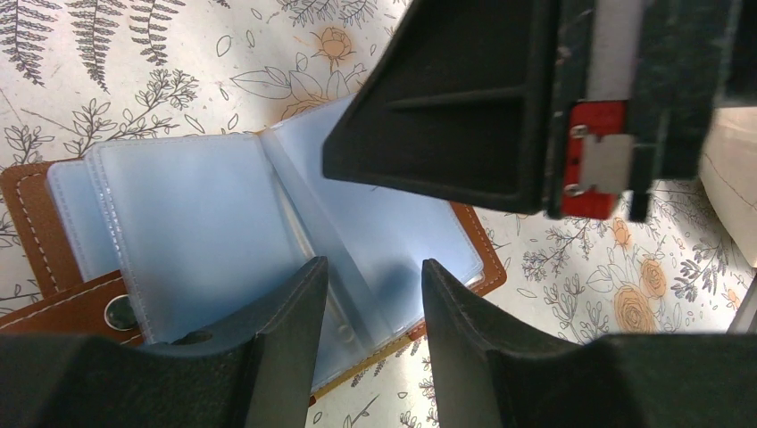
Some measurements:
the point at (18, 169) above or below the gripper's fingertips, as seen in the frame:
Above.
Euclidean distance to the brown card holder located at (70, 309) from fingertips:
9.3cm.
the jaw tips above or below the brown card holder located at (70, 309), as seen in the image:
Above.
